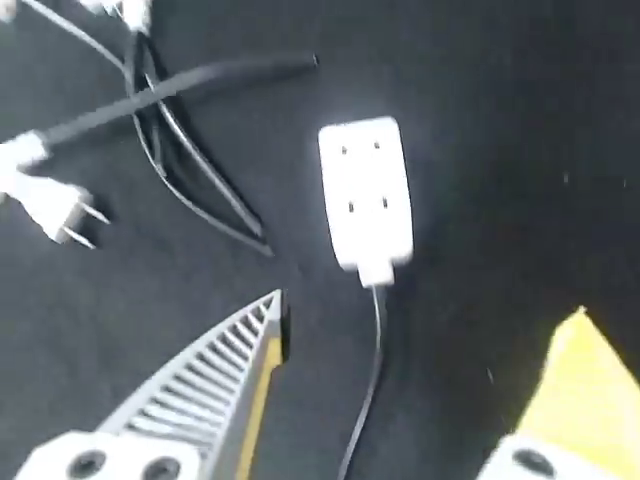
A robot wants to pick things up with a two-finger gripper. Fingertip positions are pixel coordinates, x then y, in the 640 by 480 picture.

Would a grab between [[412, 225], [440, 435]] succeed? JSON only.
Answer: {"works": false, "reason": "finger_hits_object"}

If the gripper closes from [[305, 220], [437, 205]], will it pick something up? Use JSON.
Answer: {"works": true}

